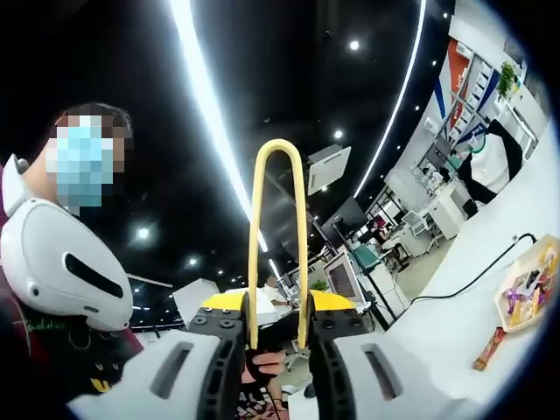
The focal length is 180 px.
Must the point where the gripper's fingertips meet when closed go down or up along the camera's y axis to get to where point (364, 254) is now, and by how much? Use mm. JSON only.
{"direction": "down", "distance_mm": 414}

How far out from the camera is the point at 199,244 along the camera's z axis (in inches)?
142.79

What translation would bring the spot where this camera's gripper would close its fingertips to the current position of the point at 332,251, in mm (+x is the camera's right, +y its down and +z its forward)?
(255, 151, 715)

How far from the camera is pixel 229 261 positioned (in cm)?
479.5

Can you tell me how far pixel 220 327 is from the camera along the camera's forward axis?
0.062 metres

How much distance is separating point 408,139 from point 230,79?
534.8 cm

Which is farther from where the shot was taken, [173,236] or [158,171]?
[173,236]

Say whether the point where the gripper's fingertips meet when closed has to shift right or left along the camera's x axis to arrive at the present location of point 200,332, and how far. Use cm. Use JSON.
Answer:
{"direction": "left", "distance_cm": 4.2}

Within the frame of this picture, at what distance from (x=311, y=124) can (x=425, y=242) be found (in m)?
3.251

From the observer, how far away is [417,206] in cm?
444.7

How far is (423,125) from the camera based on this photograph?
348.8 cm

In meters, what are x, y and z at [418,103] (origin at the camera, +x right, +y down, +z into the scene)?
(3.754, -2.792, 3.202)

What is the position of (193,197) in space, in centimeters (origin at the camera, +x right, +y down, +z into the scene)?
(-131.0, -17.7, 268.0)

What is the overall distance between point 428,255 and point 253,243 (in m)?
3.979

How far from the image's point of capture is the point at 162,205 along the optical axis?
2.448m

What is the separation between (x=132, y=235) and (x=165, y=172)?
4.878 feet

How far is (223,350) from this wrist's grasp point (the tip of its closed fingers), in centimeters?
8.3

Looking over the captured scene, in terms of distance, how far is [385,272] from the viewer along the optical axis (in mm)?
1665

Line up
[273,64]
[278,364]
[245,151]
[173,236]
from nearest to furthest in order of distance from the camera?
[278,364]
[273,64]
[245,151]
[173,236]

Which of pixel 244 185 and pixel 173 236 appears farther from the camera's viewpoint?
pixel 173 236

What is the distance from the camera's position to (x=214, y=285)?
509.6 centimetres

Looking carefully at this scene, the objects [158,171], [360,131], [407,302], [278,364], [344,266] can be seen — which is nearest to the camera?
[278,364]

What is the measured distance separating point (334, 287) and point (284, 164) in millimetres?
2563

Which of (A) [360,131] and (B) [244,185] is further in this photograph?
(A) [360,131]

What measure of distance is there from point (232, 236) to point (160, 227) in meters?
1.645

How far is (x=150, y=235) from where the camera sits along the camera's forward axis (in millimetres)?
2747

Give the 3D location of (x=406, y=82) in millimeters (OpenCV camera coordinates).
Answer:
(2293, -2241, 2077)
